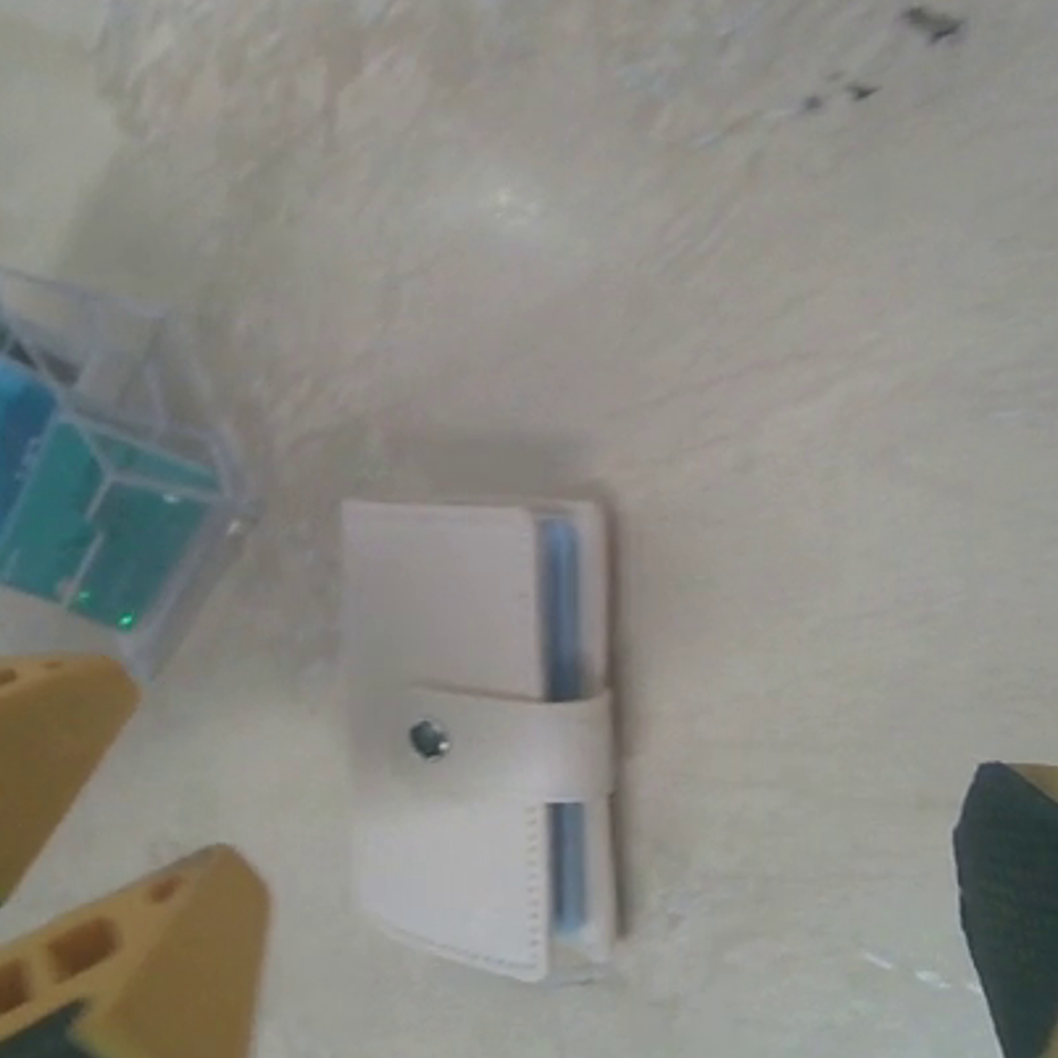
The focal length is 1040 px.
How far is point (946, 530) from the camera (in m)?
0.186
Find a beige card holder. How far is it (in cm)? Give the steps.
Position in the image: (464, 759)
Opposite edges: (471, 507), (487, 970)
Size in pixels = √((487 - 471)² + (970 - 507)²) = 463 px
Physical size ≈ 10.6 cm
Depth = focal length × physical size / size in pixels = 1040 × 10.6 / 463 = 23.8 cm
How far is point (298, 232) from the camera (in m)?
0.327
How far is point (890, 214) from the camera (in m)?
0.193
